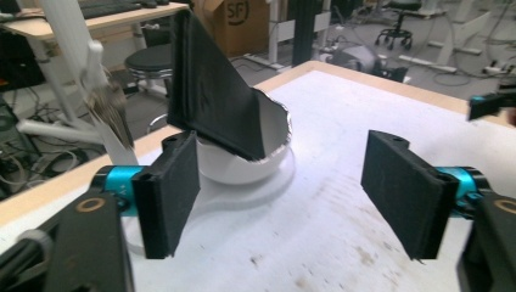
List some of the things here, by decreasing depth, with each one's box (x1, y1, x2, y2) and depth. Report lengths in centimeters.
cardboard box: [195, 0, 269, 57]; 252.7 cm
wooden desk: [2, 2, 187, 40]; 105.5 cm
black stool: [125, 44, 173, 96]; 104.5 cm
wooden desk: [0, 62, 516, 292]; 30.5 cm
white bowl: [197, 89, 291, 185]; 29.0 cm
black folded panel: [168, 10, 265, 161]; 22.3 cm
black folded panel: [361, 130, 459, 259]; 8.8 cm

